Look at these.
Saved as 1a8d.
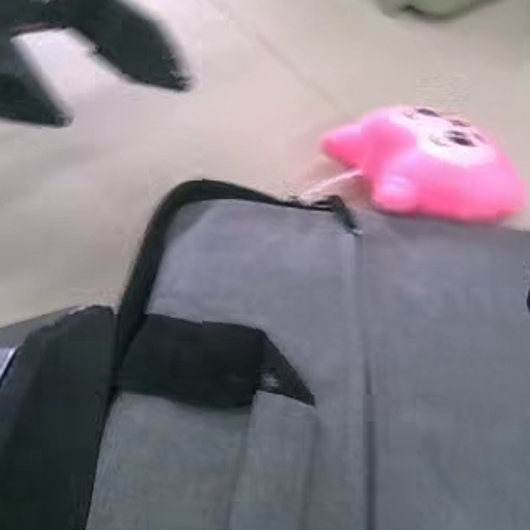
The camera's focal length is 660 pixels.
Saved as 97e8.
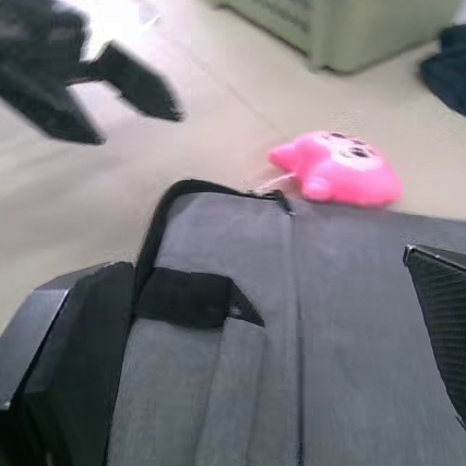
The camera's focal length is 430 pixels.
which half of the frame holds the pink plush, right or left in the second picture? Right.
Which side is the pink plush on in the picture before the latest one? Right.
